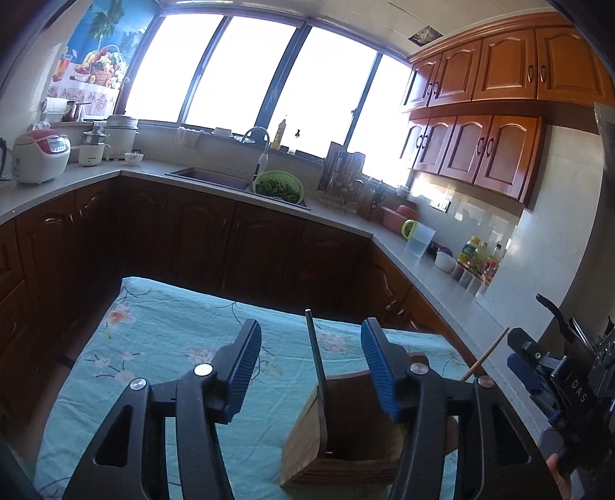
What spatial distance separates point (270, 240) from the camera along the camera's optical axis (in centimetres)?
117.5

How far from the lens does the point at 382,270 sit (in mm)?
1107

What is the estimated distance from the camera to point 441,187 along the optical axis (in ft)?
4.93

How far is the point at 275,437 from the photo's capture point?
8.42 inches

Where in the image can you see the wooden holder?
(346,434)

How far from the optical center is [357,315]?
1.21m

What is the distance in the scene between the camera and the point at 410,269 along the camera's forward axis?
2.952ft

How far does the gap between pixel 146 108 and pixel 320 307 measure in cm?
202.2

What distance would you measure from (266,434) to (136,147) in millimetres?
2007

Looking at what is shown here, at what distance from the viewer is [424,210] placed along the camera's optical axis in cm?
162.5

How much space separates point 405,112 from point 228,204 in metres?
1.53

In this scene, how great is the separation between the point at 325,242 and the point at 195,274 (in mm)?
696

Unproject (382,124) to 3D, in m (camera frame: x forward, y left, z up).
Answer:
(1.677, -0.640, 1.090)

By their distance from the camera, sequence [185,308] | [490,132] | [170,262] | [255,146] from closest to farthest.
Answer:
[185,308] < [490,132] < [170,262] < [255,146]

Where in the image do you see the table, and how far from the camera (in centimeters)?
(161, 346), 27.2 centimeters

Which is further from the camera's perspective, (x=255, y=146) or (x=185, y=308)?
(x=255, y=146)

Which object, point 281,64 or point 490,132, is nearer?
point 490,132

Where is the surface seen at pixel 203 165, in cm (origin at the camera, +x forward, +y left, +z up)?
(155.6, 70.3, 68.1)

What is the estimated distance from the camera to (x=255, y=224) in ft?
3.72
